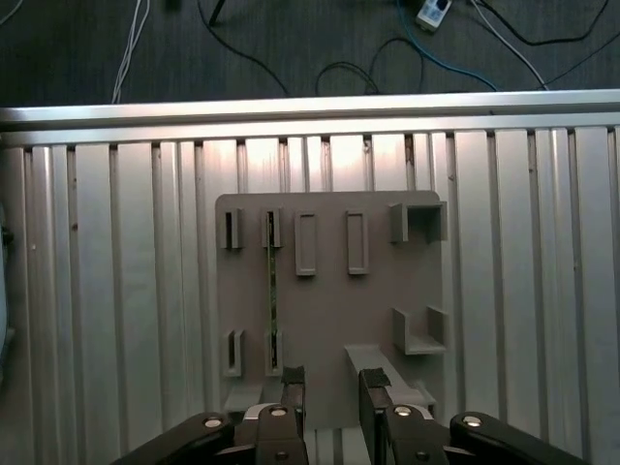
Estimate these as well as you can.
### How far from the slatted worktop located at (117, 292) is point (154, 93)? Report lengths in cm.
Around 100.2 cm

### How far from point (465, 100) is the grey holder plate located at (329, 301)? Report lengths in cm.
Around 23.0 cm

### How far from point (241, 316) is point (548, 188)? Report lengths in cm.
Around 31.6 cm

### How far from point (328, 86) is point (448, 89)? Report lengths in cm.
Around 37.6 cm

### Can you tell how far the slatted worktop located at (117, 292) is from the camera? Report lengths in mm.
Around 355 mm

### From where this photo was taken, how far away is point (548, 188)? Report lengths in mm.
Around 366 mm

